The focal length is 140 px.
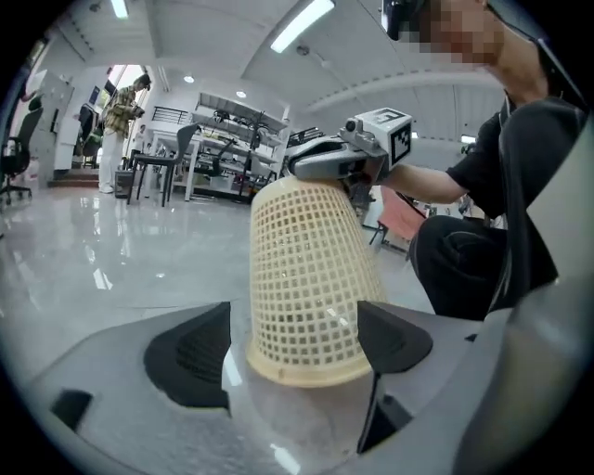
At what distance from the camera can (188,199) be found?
1.446 meters

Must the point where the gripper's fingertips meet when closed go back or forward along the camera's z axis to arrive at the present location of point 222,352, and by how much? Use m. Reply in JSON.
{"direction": "back", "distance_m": 0.045}

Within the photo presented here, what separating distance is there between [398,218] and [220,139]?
10.138 feet

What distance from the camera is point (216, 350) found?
61mm

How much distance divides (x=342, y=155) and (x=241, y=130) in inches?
119.34

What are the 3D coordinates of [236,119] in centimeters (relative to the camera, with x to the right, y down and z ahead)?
(-111.6, -218.1, 204.4)

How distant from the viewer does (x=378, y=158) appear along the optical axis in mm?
167

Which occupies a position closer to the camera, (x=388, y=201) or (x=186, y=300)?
(x=186, y=300)

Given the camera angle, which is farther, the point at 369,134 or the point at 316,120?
the point at 316,120

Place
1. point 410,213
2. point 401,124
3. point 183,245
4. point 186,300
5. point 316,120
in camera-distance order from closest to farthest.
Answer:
point 401,124
point 186,300
point 183,245
point 410,213
point 316,120

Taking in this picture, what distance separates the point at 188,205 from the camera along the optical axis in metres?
1.274

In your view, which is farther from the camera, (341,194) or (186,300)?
(186,300)

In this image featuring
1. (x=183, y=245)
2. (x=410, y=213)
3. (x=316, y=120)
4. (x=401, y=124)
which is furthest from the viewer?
(x=316, y=120)

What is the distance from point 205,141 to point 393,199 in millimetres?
3031

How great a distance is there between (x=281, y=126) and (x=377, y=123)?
3349 mm

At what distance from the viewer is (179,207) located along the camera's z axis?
1105mm

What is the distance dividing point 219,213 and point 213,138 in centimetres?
178.1

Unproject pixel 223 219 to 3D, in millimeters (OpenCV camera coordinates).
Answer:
(-607, -141, 1086)

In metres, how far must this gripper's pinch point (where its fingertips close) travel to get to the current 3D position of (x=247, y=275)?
0.406

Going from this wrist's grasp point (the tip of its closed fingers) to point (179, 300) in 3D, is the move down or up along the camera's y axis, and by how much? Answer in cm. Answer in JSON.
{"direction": "down", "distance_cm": 10.2}

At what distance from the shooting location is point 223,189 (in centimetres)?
237.1

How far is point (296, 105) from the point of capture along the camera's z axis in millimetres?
2838

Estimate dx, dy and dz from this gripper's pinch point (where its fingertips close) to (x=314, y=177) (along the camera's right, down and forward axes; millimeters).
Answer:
(16, -132, 70)

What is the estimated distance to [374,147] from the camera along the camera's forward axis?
0.165m

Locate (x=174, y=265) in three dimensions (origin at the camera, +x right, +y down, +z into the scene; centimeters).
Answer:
(-39.9, 9.7, 37.3)

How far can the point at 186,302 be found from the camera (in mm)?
268

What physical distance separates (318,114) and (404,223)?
12.332 ft
